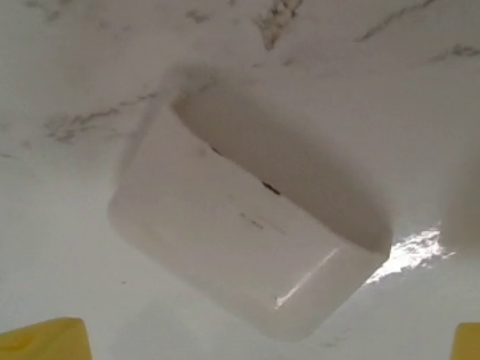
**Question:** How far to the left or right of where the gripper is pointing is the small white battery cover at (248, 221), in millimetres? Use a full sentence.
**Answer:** The off-center distance of the small white battery cover at (248, 221) from the gripper centerline is 5 mm left.

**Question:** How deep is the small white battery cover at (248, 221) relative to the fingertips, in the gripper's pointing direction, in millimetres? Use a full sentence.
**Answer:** Along the tool axis, the small white battery cover at (248, 221) sits beyond the tool tip by 29 mm.

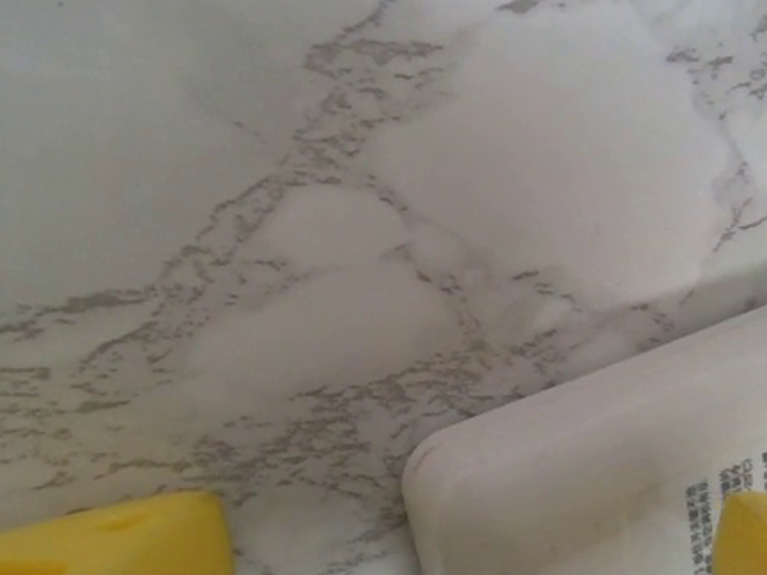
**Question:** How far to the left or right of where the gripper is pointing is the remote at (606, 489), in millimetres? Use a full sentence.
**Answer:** The off-center distance of the remote at (606, 489) from the gripper centerline is 19 mm right.

